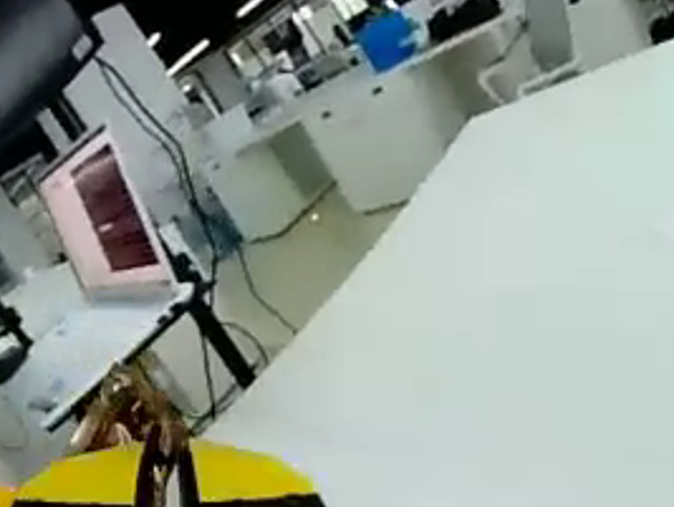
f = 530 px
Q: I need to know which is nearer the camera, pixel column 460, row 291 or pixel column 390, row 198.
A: Closer: pixel column 460, row 291
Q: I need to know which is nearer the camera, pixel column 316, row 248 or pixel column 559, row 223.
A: Closer: pixel column 559, row 223
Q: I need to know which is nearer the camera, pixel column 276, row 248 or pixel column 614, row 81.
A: Closer: pixel column 614, row 81
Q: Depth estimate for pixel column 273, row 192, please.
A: It's 3.94 m away.
